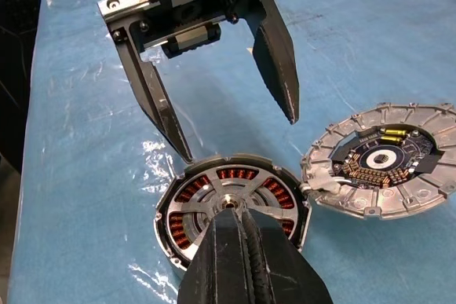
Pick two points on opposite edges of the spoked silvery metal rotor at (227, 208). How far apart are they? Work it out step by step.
Real size ≈ 9.0 cm
Endpoints: (155, 224), (301, 193)
Size in the image = √((301 − 155)² + (224 − 193)²) = 149 px
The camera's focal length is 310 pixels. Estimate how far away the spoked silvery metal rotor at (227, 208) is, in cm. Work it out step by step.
Depth = focal length × real size / size in the image = 310 × 9.0 / 149 = 18.7 cm
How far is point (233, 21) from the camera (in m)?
0.175
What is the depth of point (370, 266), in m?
0.180
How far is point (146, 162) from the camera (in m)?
0.258
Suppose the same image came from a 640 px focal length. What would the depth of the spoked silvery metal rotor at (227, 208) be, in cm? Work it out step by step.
Depth = focal length × real size / size in the image = 640 × 9.0 / 149 = 38.7 cm
